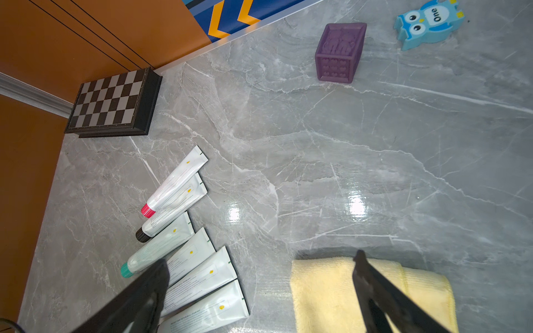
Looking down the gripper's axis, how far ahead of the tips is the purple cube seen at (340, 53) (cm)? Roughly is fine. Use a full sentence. The gripper's remaining advance to be level with the purple cube seen at (340, 53) is 24 centimeters.
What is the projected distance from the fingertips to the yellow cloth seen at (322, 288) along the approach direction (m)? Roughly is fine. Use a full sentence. Depth-wise, along the approach, the yellow cloth seen at (322, 288) lies in front of the fingers by 0.08 meters.
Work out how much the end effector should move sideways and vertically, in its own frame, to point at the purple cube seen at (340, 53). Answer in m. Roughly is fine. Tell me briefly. Move 0.11 meters to the right and 0.10 meters up.
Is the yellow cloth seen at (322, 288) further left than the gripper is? no
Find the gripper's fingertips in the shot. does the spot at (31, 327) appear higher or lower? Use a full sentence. In the shot, the spot at (31, 327) appears lower than the gripper's fingertips.
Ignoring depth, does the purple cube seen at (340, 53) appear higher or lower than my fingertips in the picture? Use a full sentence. In the picture, the purple cube seen at (340, 53) appears higher than the fingertips.
